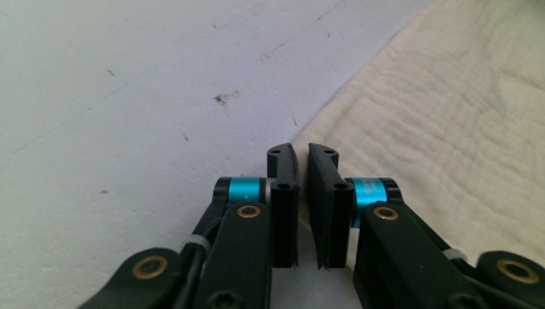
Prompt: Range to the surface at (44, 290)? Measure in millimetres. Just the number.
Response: 92

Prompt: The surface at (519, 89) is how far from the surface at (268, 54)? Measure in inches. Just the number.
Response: 6.1

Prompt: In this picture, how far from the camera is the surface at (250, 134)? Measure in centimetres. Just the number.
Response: 13.2

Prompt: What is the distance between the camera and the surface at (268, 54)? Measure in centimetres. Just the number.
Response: 16.2

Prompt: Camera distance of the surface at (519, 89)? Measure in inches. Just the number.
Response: 6.7

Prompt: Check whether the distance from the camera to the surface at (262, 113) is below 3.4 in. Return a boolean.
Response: false

